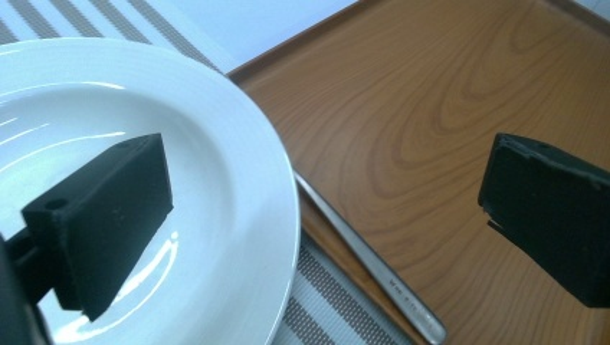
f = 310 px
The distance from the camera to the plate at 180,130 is 17.6 centimeters.
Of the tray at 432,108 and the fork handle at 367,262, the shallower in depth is the fork handle.
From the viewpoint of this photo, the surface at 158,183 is 8.1 centimeters away.
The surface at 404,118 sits 22.5 centimeters from the camera.
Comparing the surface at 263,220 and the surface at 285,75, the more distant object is the surface at 285,75.
